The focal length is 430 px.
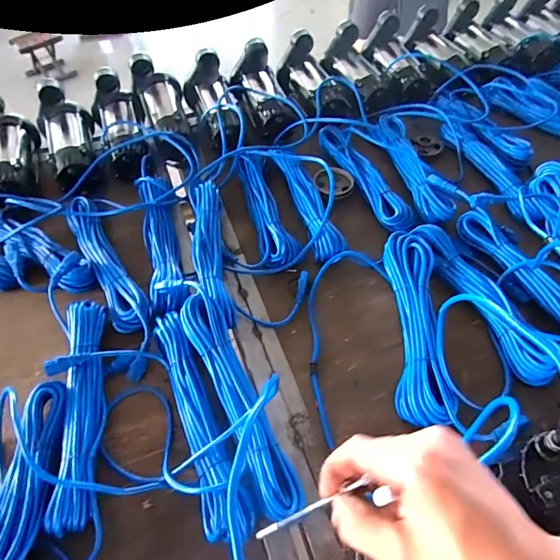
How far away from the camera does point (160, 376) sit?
0.695 m

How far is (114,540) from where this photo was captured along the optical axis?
1.834ft

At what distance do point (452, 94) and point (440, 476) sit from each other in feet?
3.755

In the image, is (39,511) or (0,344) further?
(0,344)

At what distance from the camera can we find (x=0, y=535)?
20.81 inches

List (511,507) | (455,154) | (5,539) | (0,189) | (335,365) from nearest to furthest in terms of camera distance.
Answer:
(511,507) < (5,539) < (335,365) < (0,189) < (455,154)

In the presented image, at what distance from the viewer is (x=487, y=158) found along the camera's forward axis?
97.2 cm

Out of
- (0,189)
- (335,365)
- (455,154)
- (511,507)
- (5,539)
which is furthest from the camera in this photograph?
(455,154)

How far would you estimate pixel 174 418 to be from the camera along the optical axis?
64.7cm

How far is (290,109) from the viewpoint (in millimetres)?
1033

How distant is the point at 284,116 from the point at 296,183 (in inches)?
8.90

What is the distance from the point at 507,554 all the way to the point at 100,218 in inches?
34.52

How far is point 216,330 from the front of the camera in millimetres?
657

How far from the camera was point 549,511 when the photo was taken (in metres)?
0.369

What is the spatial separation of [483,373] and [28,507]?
699 mm

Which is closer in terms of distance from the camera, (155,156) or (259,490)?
(259,490)

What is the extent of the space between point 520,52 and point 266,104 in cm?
76.1

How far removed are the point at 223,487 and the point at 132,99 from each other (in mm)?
945

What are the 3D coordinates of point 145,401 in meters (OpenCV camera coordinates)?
(-0.214, 0.194, 0.680)

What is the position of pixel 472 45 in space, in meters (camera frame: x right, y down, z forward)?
(0.572, -0.697, 1.267)

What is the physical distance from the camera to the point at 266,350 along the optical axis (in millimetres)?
723

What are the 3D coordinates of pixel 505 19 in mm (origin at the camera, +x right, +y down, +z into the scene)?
(691, -798, 1306)
